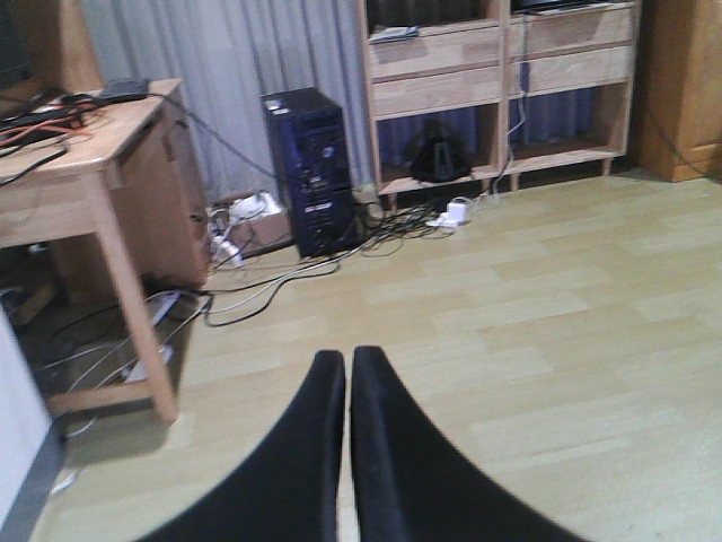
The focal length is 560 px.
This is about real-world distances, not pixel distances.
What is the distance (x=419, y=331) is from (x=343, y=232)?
0.67 meters

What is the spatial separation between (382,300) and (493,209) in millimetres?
863

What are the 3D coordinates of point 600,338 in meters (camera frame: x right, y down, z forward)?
(0.719, 0.254, 1.603)

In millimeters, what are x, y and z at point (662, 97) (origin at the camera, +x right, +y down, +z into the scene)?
(1386, -666, 2484)

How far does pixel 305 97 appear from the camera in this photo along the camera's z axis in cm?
229.8

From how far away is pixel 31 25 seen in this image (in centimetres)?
209.7

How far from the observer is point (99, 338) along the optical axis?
75.90 inches

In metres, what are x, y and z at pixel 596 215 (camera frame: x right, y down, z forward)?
(1.027, -0.139, 2.328)

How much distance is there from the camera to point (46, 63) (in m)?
2.16

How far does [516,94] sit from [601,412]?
1.51m

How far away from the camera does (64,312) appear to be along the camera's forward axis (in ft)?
6.91

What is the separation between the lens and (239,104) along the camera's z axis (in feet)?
8.84

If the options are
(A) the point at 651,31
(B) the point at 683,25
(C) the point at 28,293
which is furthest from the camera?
(A) the point at 651,31

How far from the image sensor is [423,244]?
2.28 m

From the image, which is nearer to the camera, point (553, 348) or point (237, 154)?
point (553, 348)

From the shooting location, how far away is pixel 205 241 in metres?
2.30

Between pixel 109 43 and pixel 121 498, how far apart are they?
2012 mm

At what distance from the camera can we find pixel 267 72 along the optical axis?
2.67m

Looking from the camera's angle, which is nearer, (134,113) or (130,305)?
(130,305)

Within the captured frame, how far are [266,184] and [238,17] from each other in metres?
0.78

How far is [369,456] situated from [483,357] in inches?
62.07

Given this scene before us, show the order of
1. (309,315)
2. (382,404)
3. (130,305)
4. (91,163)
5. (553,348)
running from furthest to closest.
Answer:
(309,315) → (553,348) → (130,305) → (91,163) → (382,404)

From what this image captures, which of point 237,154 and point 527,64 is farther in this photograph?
point 237,154
